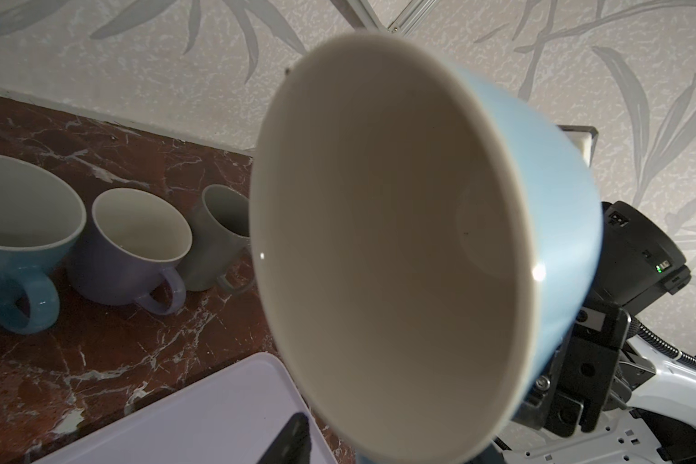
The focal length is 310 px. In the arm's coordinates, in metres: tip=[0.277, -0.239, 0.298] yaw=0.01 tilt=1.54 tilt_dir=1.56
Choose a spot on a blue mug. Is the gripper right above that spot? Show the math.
Blue mug: at (31, 196)
Spot straight below the gripper: below the picture
Offset right in the picture ≈ -0.198 m
Offset up in the picture ≈ 0.181 m
Picture right, in the arm's axes = (cos(yaw), sin(yaw)) = (cos(0.01), sin(0.01)) = (1.000, 0.010)
Picture up, in the arm's axes = (-sin(yaw), cos(yaw)) = (-0.010, 1.000)
Move = offset right * picture right + offset up * picture up = -0.198 * (1.000, 0.010) + 0.181 * (-0.010, 1.000) = (-0.200, 0.179) m
New position = tip + move = (0.277, -0.239) + (-0.200, 0.179) = (0.077, -0.060) m
Length of the move = sqrt((-0.200)^2 + 0.179^2) = 0.268 m
Lined up (within 0.02 m)? 0.268 >= 0.02, so no
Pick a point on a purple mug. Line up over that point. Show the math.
Purple mug: at (137, 219)
Spot straight below the gripper: below the picture
Offset right in the picture ≈ -0.152 m
Offset up in the picture ≈ 0.258 m
Picture right, in the arm's axes = (cos(yaw), sin(yaw)) = (cos(0.01), sin(0.01)) = (1.000, 0.010)
Picture up, in the arm's axes = (-sin(yaw), cos(yaw)) = (-0.010, 1.000)
Move = offset right * picture right + offset up * picture up = -0.152 * (1.000, 0.010) + 0.258 * (-0.010, 1.000) = (-0.155, 0.256) m
New position = tip + move = (0.277, -0.239) + (-0.155, 0.256) = (0.122, 0.017) m
Length of the move = sqrt((-0.155)^2 + 0.256^2) = 0.299 m
Already lined up (within 0.02 m)? 0.299 >= 0.02, so no
